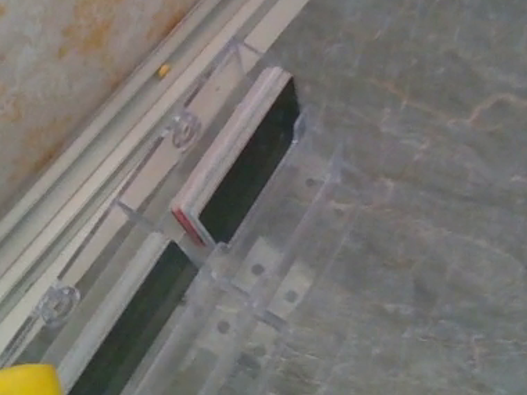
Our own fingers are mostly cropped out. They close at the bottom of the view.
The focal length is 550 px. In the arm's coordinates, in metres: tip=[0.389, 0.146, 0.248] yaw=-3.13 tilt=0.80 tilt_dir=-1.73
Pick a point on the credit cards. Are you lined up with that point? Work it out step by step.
Credit cards: at (244, 148)
Going straight down, the gripper lands at: (243, 383)
Gap right in the picture ≈ -0.007 m
Gap up in the picture ≈ 0.102 m
Picture right, in the arm's axes = (cos(yaw), sin(yaw)) = (cos(-3.13), sin(-3.13)) = (-1.000, -0.012)
Picture up, in the arm's axes = (-sin(yaw), cos(yaw)) = (0.012, -1.000)
Move = gap right · picture right + gap up · picture up = -0.007 · (-1.000, -0.012) + 0.102 · (0.012, -1.000) = (0.008, -0.102) m
New position = tip + move = (0.389, 0.146) + (0.008, -0.102) = (0.397, 0.044) m
Distance to move = √(0.008² + (-0.102)²) = 0.102 m
Lined up (within 0.02 m)? 0.102 ≥ 0.02, so no
